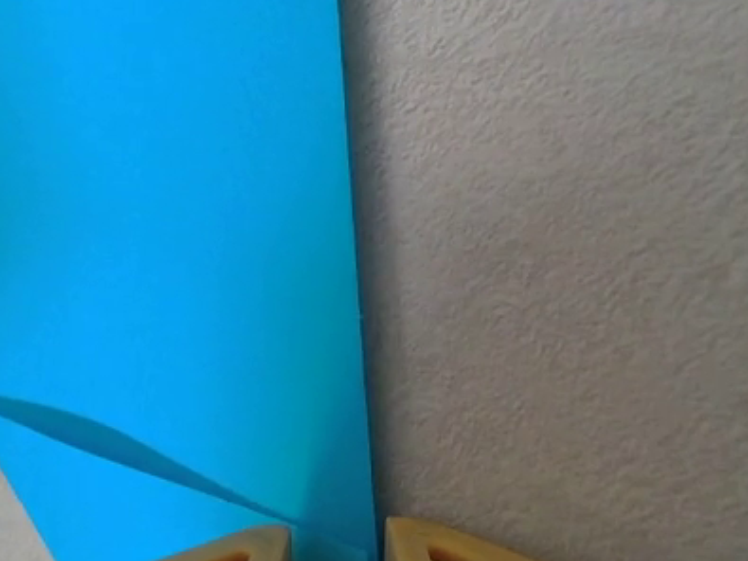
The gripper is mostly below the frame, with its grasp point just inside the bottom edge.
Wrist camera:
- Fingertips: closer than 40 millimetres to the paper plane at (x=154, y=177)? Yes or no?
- no
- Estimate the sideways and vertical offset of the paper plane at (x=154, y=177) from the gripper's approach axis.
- 27 millimetres to the left and 39 millimetres up
